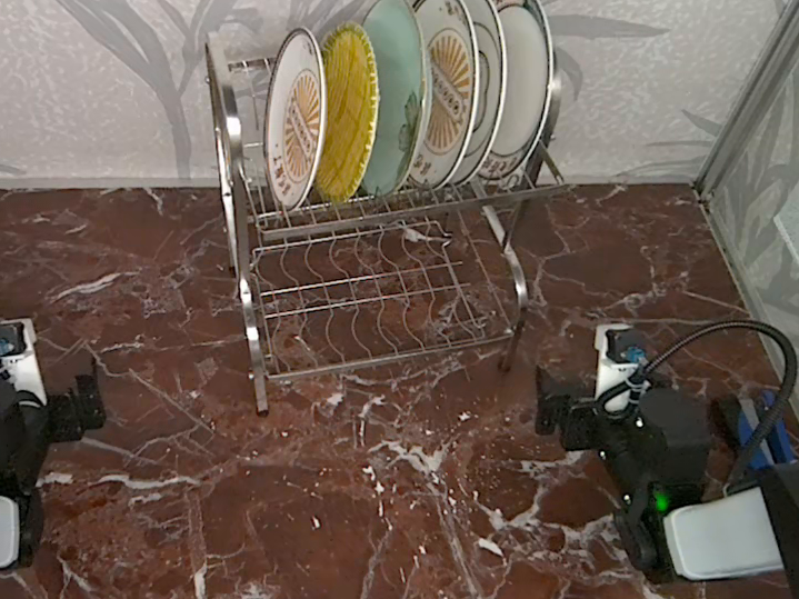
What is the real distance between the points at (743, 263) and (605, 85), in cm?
34.0
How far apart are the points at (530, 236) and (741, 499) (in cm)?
62.6
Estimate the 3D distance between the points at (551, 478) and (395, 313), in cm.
28.4
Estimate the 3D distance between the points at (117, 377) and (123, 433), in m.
0.076
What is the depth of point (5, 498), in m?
0.693
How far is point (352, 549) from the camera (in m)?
0.889
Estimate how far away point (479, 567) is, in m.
0.877
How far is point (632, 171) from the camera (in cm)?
128.3
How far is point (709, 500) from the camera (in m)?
0.650
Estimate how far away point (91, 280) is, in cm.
112.6
